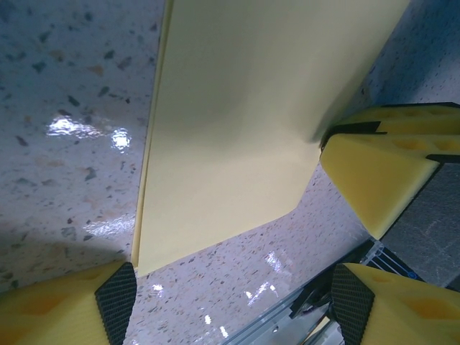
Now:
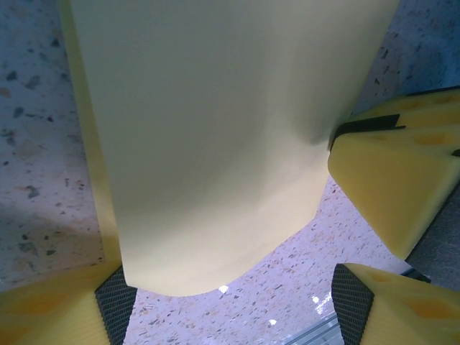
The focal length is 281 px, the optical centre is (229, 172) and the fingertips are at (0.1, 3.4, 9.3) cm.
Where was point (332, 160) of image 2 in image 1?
[324, 156]
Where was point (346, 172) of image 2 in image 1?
[337, 166]
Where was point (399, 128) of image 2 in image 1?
[381, 133]
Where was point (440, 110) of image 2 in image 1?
[411, 120]
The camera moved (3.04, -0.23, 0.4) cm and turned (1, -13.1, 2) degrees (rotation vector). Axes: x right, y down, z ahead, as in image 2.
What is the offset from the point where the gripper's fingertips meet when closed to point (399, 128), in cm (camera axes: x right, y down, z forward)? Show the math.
Same point in image 1: (381, 133)
Lens distortion: small
With the camera's turn undone = (381, 133) rotated by (-1, 13.1, -2) degrees = (475, 124)
Shift in x = 475 - 399 = 76 px
Pixels from centre = 475 - 229 = 246 px
Depth = (focal length · move right - pixels from centre · move ahead) / shift = (281 · 3.04 - 246 · 0.4) / 76 = (854.24 - 98.4) / 76 = 755.84 / 76 = 9.9 cm
Right of the camera = (x - centre x) · depth / focal length = (399 - 229) · 9.9 / 281 = 6.0 cm
Down from the camera = (y - centre y) · depth / focal length = (128 - 172) · 9.9 / 281 = -1.6 cm
Offset = (right, down, depth) - fingertips = (6.0, -1.6, 9.9) - (0.1, 3.4, 9.3) = (5.9, -5.0, 0.6) cm
Between the fingers? no
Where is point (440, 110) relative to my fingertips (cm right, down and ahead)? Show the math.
Same point in image 1: (411, 120)
Lens distortion: small
With the camera's turn undone = (411, 120) rotated by (-1, 13.1, -2) degrees = (517, 106)
Shift in x = 517 - 440 = 77 px
Pixels from centre = 517 - 229 = 288 px
Depth = (focal length · move right - pixels from centre · move ahead) / shift = (281 · 3.04 - 288 · 0.4) / 77 = (854.24 - 115.2) / 77 = 739.04 / 77 = 9.6 cm
Right of the camera = (x - centre x) · depth / focal length = (440 - 229) · 9.6 / 281 = 7.2 cm
Down from the camera = (y - centre y) · depth / focal length = (110 - 172) · 9.6 / 281 = -2.1 cm
Offset = (right, down, depth) - fingertips = (7.2, -2.1, 9.6) - (0.1, 3.4, 9.3) = (7.1, -5.5, 0.3) cm
Between the fingers? no
